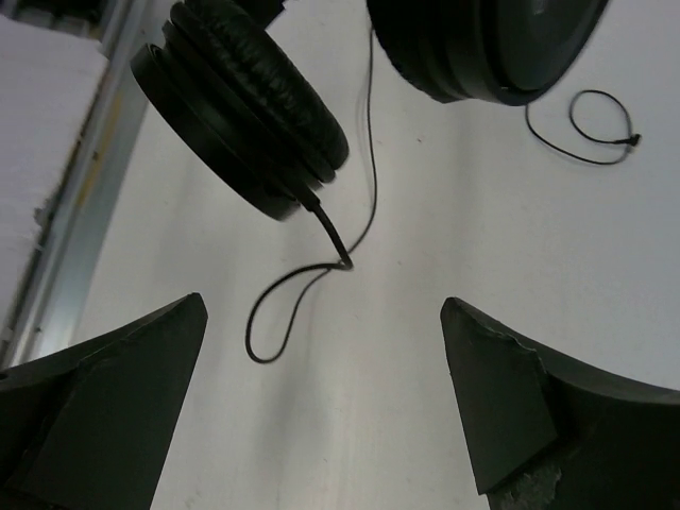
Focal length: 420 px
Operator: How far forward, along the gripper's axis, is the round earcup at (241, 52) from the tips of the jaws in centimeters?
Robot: Around 3.5 cm forward.
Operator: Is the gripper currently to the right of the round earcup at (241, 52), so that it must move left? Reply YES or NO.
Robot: YES.
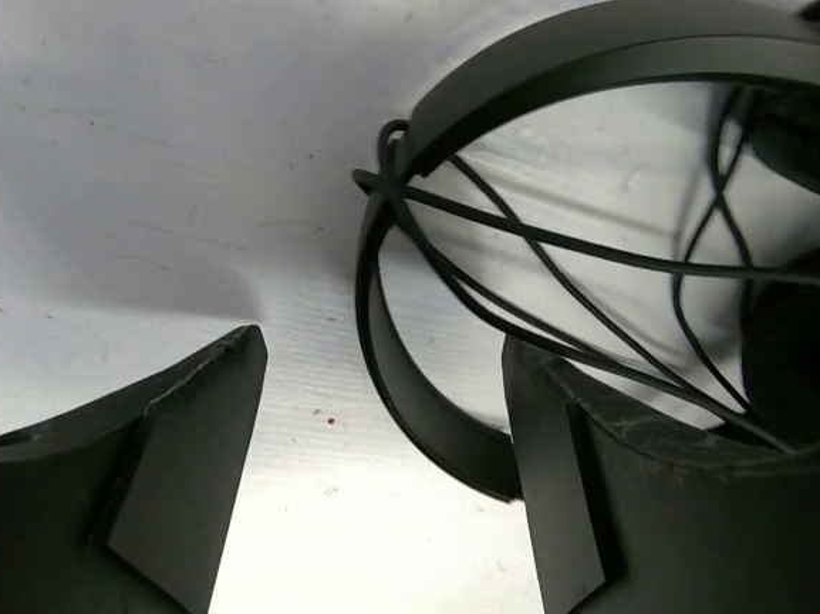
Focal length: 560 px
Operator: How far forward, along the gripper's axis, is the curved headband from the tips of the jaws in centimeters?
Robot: Around 1.4 cm forward.
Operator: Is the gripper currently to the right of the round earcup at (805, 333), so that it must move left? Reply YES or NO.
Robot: NO.
